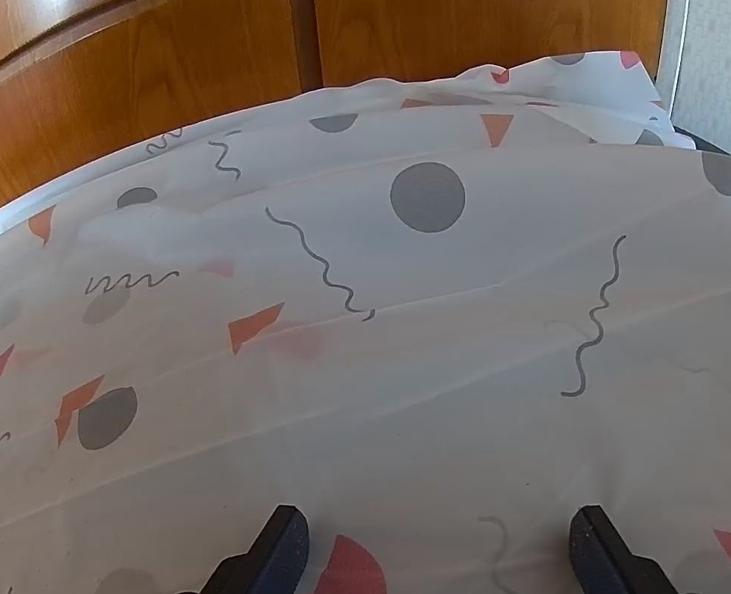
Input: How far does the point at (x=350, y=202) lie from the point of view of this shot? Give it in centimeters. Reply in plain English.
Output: Around 20.3 cm.
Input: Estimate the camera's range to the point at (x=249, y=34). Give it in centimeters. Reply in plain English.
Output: It's 34.1 cm away.
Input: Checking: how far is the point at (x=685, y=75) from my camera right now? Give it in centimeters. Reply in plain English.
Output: Around 38.7 cm.
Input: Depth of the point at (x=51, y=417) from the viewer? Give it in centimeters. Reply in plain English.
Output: Approximately 16.2 cm.
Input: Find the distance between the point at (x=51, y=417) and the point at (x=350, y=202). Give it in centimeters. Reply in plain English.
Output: That's roughly 16.2 cm.
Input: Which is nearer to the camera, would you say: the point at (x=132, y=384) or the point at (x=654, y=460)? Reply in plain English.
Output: It looks like the point at (x=654, y=460) is nearer.
